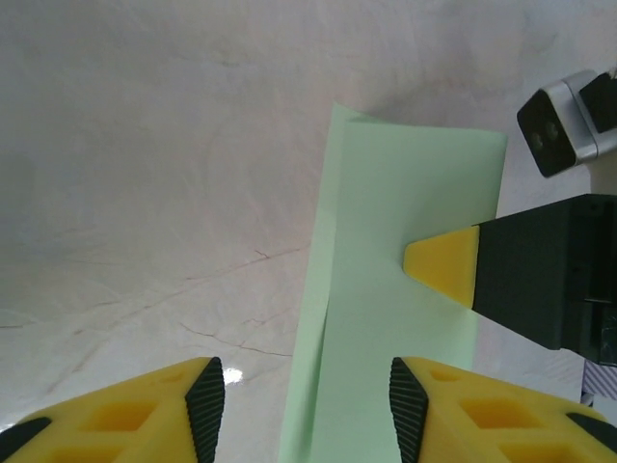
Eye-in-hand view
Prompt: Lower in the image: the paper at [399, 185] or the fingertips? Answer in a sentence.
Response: The fingertips are lower in the image.

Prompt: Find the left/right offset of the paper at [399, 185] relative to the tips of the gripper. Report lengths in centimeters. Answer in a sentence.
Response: The left/right displacement of the paper at [399, 185] relative to the tool tip is 4.9 centimeters right.

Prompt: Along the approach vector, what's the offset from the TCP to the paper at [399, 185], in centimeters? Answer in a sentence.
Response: Only counting the approach direction, the paper at [399, 185] is forward of the fingertip plane by 11.9 centimeters.

